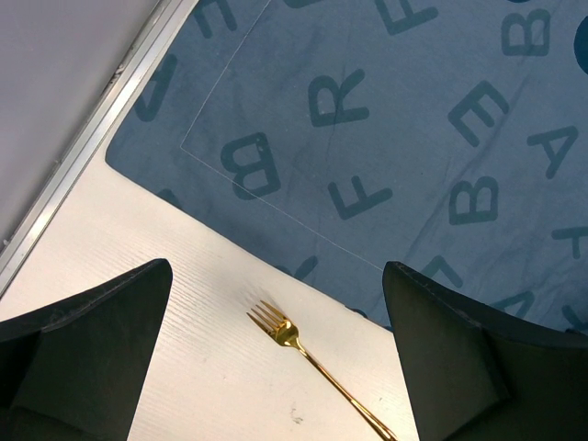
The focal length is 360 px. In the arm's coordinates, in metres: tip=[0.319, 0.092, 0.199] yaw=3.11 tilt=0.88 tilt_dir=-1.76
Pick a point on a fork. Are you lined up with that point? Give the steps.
Fork: at (308, 353)
Spot straight below the gripper: (248, 242)
Offset right in the picture ≈ 0.057 m
Offset up in the picture ≈ -0.106 m
Picture right, in the arm's axes = (cos(yaw), sin(yaw)) = (cos(3.11), sin(3.11)) = (-1.000, 0.032)
Picture up, in the arm's axes = (-sin(yaw), cos(yaw)) = (-0.032, -1.000)
Move = offset right × picture right + offset up × picture up = 0.057 × (-1.000, 0.032) + (-0.106) × (-0.032, -1.000) = (-0.054, 0.108) m
Target = tip + move = (0.319, 0.092) + (-0.054, 0.108) = (0.265, 0.200) m
Distance to move = √((-0.054)² + 0.108²) = 0.121 m
Lined up (within 0.02 m)? 0.121 ≥ 0.02, so no
